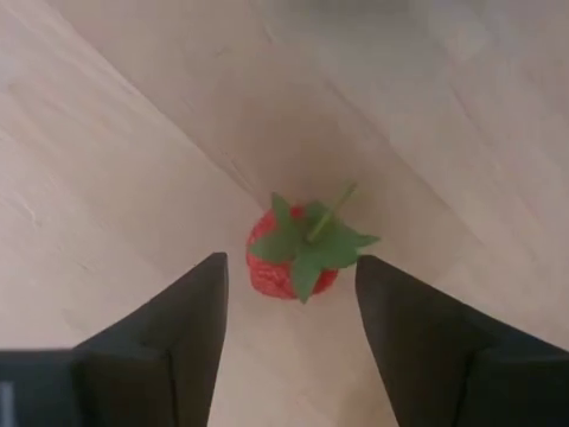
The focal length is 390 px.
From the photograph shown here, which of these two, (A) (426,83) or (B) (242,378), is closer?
(A) (426,83)

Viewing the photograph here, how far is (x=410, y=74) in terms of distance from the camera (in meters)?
0.137

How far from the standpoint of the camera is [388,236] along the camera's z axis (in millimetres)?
150

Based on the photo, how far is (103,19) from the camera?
13.2 centimetres

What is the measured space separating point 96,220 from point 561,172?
0.576ft

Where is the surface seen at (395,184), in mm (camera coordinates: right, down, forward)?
(41, -11, 145)

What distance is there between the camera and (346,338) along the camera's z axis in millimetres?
160

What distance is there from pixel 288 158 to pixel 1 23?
0.115m

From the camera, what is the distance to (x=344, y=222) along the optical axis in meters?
0.149

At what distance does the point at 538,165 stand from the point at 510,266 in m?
0.039

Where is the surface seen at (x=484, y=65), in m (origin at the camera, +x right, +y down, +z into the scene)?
(0.069, -0.051, 0.136)

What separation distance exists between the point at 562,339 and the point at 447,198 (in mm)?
76

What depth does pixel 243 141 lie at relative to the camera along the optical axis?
0.142 m

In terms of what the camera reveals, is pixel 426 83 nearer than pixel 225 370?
Yes

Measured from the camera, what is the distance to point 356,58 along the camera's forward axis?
13.6 centimetres

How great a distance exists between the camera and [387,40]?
0.440 feet
